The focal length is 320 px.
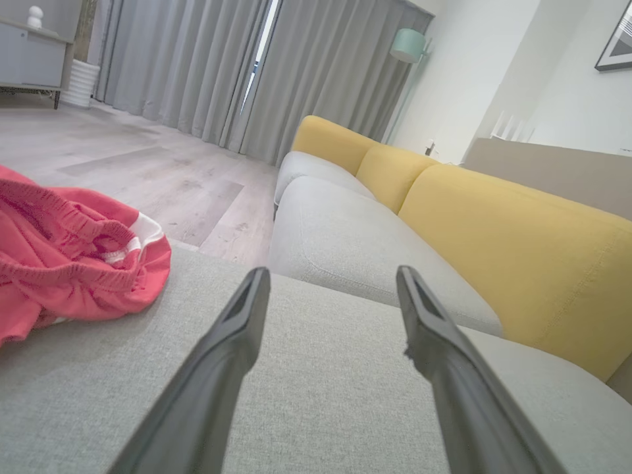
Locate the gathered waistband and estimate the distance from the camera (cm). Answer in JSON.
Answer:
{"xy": [41, 217], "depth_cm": 24.3}

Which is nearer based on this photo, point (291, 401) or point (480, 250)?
point (291, 401)

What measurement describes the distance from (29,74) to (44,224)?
2651 millimetres

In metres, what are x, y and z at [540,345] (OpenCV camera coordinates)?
(0.543, 0.262, 0.728)

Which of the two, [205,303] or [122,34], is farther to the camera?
[122,34]

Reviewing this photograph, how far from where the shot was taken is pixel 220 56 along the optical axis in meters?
3.391

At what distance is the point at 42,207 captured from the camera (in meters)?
0.241

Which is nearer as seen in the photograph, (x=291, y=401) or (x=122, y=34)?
(x=291, y=401)

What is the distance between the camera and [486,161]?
1.705 metres

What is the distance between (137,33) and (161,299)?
3.960 m

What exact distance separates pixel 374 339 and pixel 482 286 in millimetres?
706

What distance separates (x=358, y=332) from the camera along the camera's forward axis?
383mm

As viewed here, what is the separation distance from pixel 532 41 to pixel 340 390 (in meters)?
2.238

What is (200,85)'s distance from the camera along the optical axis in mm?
3455

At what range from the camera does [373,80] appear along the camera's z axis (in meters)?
3.559

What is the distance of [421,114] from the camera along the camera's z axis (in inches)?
110.24

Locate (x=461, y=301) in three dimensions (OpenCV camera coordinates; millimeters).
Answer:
(347, 155, 742)

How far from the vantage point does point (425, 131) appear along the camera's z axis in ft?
8.484
